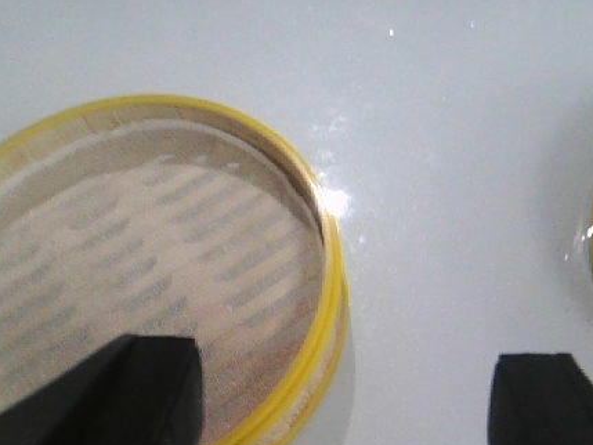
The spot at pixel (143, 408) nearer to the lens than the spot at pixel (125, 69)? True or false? True
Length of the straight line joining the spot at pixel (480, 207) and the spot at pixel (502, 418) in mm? 324 millimetres
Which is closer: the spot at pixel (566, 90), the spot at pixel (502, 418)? The spot at pixel (502, 418)
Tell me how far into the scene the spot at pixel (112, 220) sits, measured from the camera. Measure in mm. 409 millimetres
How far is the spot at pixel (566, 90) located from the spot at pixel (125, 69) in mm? 305 millimetres
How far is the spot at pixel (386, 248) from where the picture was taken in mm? 409 millimetres
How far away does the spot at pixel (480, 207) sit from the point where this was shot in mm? 412 millimetres
